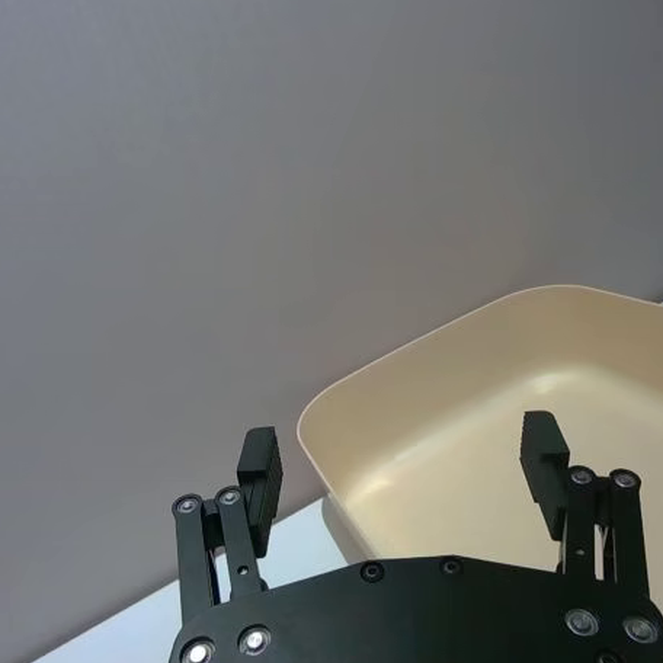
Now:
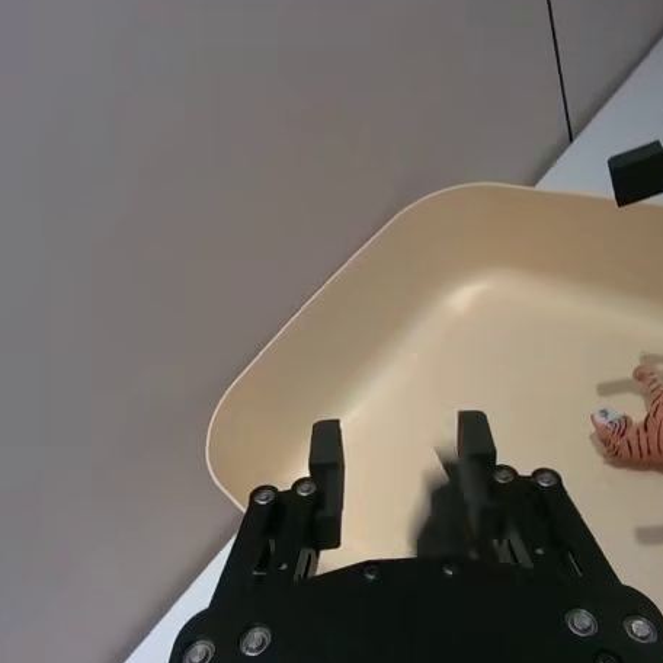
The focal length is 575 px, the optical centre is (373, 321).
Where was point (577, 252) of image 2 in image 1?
[650, 357]
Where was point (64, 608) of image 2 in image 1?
[165, 506]
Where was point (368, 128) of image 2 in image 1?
[490, 223]
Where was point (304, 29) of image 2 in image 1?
[452, 143]
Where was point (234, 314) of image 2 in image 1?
[350, 332]
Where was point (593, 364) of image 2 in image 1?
[643, 455]
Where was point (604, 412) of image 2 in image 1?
hidden
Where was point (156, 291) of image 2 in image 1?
[299, 294]
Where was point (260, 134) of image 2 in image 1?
[403, 206]
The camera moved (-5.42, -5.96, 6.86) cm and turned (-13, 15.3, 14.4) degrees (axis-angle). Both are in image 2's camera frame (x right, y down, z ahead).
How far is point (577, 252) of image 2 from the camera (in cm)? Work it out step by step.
In image 1: (650, 357)
Lens distortion: small
With the camera's turn undone = (650, 357) rotated by (13, -15.3, -14.4) degrees = (468, 181)
Disparity in x = 468 - 577 = -109 px
Pixels from centre = 468 - 373 = 95 px
Depth = (focal length * move right - pixels from centre * move ahead) / disparity = (575 * (-5.42) - 95 * 6.86) / (-109) = (-3116.5 - 651.7) / (-109) = -3768.2 / (-109) = 34.6 cm
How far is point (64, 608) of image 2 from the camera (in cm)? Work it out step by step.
In image 1: (165, 506)
Lens distortion: small
With the camera's turn undone = (165, 506) rotated by (13, -15.3, -14.4) degrees = (32, 453)
Disparity in y = 453 - 608 = -155 px
Pixels from centre = 453 - 321 = 132 px
Depth = (focal length * move down - pixels from centre * move ahead) / disparity = (575 * (-5.96) - 132 * 6.86) / (-155) = (-3427 - 905.52) / (-155) = -4332.52 / (-155) = 28.0 cm
